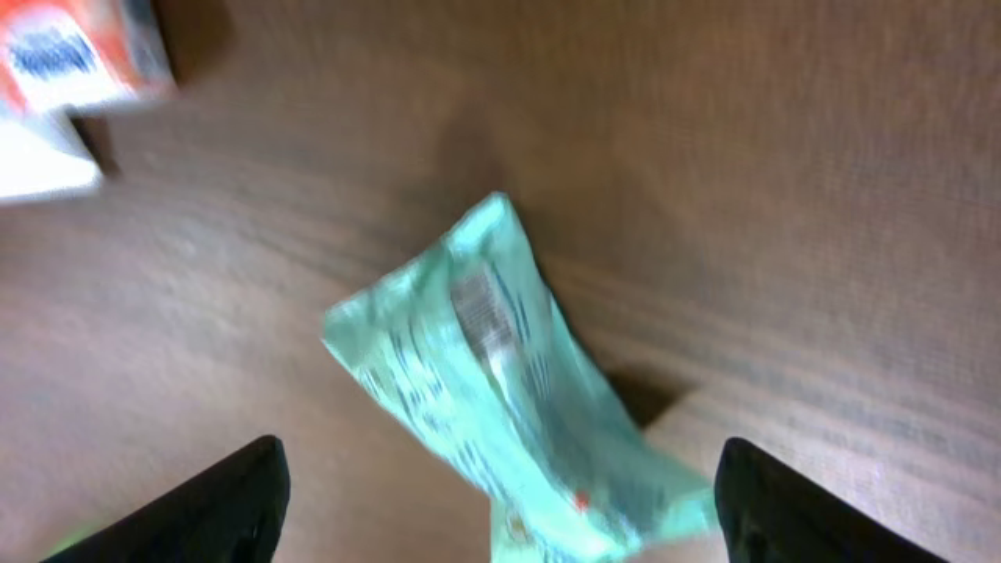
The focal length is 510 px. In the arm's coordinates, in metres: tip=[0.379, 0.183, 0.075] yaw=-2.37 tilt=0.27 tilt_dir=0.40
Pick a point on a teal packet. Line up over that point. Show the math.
Teal packet: pixel (501, 408)
Going straight down, the gripper lands at: (526, 389)
Gap right in the image ≈ -0.006 m
Gap up in the image ≈ -0.004 m
Image right, in the arm's axes = (cos(yaw), sin(yaw)) = (cos(-2.37), sin(-2.37)) = (-0.717, -0.697)
Image up, in the arm's axes = (-sin(yaw), cos(yaw)) = (0.697, -0.717)
Move = gap right × image right + gap up × image up = -0.006 × (-0.717, -0.697) + (-0.004) × (0.697, -0.717) = (0.002, 0.007) m
New position = tip + move = (0.379, 0.183) + (0.002, 0.007) = (0.381, 0.190) m
Distance to move = √(0.002² + 0.007²) = 0.007 m
Lined up before moving (within 0.02 m)? 0.007 < 0.02, so yes
